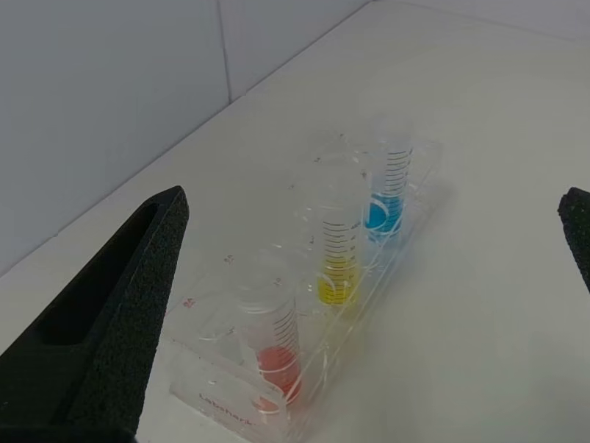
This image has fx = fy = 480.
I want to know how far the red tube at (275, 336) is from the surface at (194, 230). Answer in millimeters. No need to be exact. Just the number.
203
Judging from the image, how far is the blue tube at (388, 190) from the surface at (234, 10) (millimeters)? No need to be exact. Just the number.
296
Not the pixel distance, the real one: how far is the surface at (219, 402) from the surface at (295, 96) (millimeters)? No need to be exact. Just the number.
380
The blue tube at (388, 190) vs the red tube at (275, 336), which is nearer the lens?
red tube
